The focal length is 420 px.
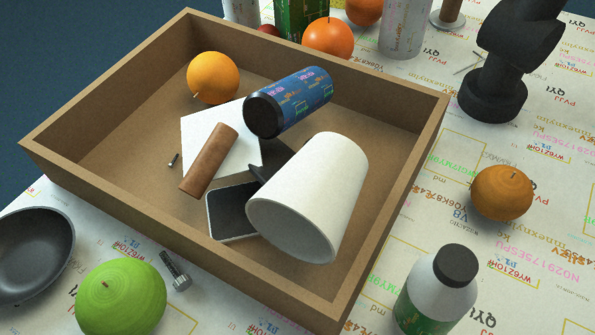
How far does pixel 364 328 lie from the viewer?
40.8cm

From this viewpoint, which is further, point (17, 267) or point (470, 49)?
point (470, 49)

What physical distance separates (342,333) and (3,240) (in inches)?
15.19

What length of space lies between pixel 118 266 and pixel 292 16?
419mm

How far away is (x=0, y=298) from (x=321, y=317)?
0.331 metres

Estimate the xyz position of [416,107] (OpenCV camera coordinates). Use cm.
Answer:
(14.8, -7.5, 51.8)

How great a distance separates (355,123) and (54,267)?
39.8cm

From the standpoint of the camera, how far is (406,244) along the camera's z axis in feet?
1.510

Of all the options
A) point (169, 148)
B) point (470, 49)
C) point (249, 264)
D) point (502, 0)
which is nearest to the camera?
point (249, 264)

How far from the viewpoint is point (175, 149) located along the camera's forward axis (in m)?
0.548

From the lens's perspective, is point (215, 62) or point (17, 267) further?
point (215, 62)

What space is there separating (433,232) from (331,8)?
1.487 ft

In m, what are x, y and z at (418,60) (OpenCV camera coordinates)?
(0.187, -0.165, 0.645)

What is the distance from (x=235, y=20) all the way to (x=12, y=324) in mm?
493

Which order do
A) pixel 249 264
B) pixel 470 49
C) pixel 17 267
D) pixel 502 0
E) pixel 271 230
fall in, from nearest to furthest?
pixel 249 264
pixel 271 230
pixel 17 267
pixel 502 0
pixel 470 49

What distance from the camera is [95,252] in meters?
0.465

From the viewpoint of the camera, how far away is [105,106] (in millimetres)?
543

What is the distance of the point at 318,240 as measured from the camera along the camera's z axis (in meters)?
0.397

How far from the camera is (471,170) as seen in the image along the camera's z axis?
1.698 feet

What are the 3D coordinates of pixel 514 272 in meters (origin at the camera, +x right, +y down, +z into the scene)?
(0.228, 0.111, 0.437)

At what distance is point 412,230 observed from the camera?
0.470 meters

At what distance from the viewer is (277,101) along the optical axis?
1.409 ft
